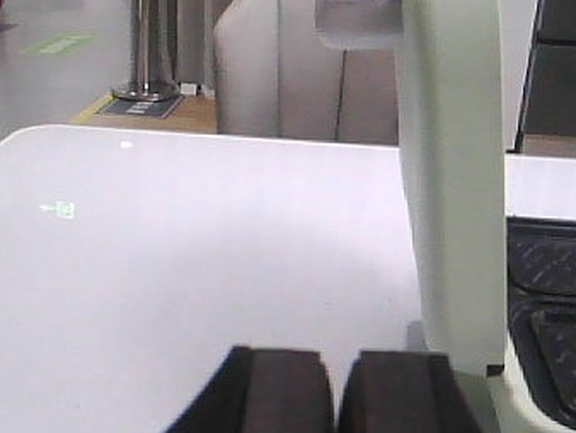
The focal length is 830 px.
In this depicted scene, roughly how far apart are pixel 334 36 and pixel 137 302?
10.92 inches

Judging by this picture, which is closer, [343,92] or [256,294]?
[256,294]

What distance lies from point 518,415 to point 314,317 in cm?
21.4

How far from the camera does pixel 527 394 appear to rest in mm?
371

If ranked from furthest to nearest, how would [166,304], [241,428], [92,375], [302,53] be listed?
1. [302,53]
2. [166,304]
3. [92,375]
4. [241,428]

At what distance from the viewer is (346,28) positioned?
34.9 cm

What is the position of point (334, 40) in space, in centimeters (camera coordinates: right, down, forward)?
(2.0, -7.5, 35.6)

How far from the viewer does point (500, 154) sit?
301 mm

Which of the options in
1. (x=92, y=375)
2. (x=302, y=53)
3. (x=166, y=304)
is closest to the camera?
(x=92, y=375)

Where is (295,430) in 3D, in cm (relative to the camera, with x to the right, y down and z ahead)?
(0.1, 2.5, 9.6)

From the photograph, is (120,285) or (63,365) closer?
(63,365)

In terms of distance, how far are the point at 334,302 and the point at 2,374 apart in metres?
0.215

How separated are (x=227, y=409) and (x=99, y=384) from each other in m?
0.393

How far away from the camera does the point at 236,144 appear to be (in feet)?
2.979

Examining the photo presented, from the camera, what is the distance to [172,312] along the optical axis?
0.553 m

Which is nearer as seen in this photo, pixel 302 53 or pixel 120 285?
pixel 120 285

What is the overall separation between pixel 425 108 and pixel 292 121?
1304mm

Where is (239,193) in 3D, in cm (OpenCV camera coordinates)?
(-4.4, -2.1, 76.6)

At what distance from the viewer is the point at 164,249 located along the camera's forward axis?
64.6cm

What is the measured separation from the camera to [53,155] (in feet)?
2.741

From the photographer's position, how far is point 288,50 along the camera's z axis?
61.62 inches

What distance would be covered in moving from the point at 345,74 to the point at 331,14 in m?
1.256

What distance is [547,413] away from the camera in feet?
1.181
